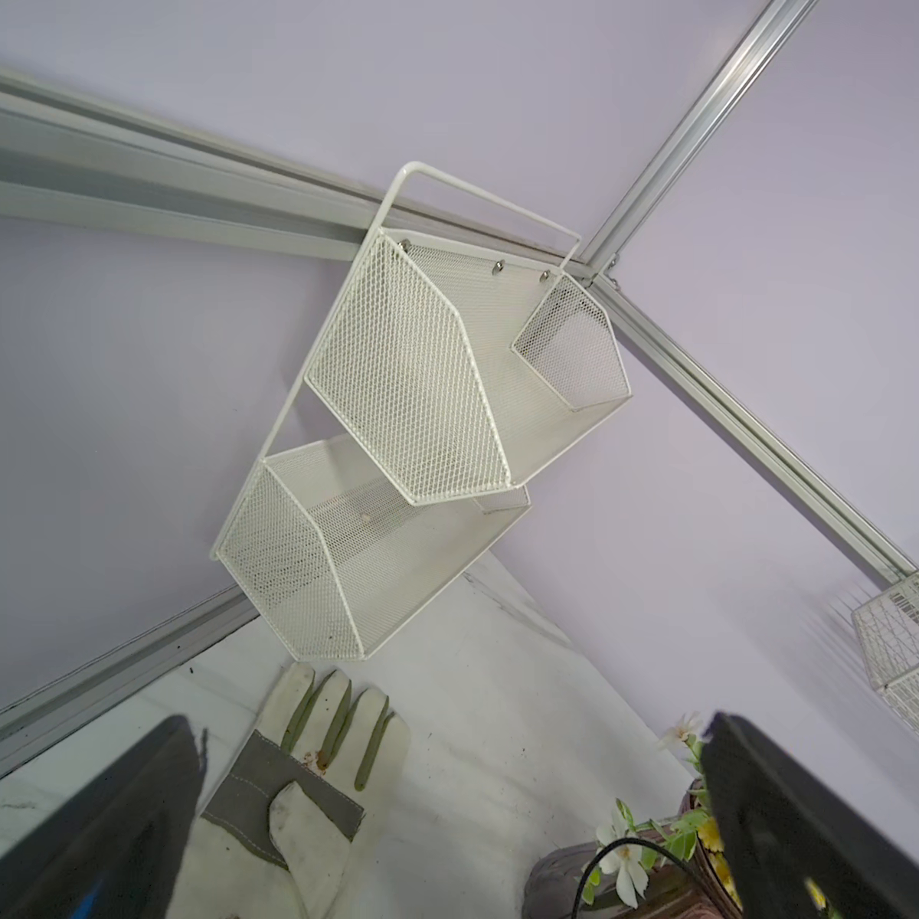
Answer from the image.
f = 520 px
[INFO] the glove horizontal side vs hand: left
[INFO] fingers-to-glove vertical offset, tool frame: down 354 millimetres
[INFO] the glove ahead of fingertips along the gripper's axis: 181 millimetres
